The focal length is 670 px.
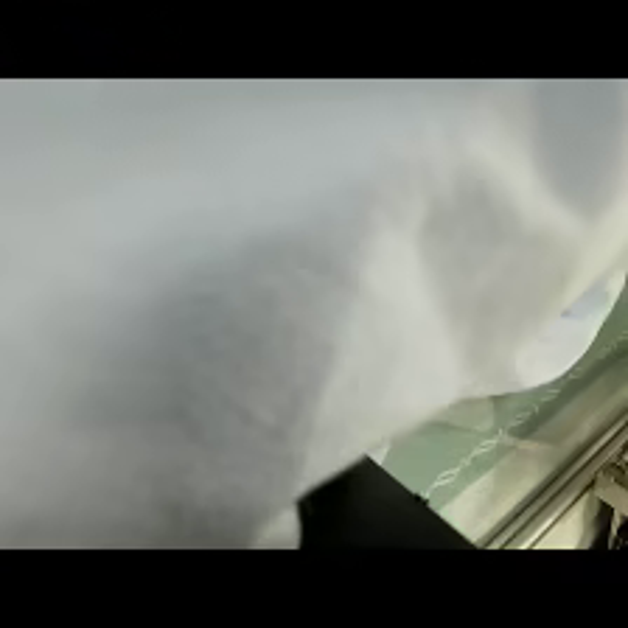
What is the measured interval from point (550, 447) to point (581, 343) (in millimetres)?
69

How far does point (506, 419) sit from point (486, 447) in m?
0.021

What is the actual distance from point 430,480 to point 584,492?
0.713 ft

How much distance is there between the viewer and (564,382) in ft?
1.359

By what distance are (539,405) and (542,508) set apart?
0.082 metres

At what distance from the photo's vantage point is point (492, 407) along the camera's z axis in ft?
1.166

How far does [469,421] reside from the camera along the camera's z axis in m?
0.342

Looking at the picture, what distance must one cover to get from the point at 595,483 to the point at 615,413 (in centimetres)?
5.4

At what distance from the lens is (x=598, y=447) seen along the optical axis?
48.1cm

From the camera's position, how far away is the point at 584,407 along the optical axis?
44.5 centimetres

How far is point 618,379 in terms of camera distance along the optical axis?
1.564 ft

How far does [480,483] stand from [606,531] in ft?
0.805

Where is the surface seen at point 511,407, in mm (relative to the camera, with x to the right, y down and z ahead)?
(121, 46, 371)

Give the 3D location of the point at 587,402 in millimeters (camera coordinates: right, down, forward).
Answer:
(196, 51, 447)

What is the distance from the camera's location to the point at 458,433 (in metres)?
0.336

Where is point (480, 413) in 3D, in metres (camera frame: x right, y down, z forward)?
(0.097, 0.046, 0.348)

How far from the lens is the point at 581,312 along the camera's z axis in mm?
402

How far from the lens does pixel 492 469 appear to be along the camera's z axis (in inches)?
14.72
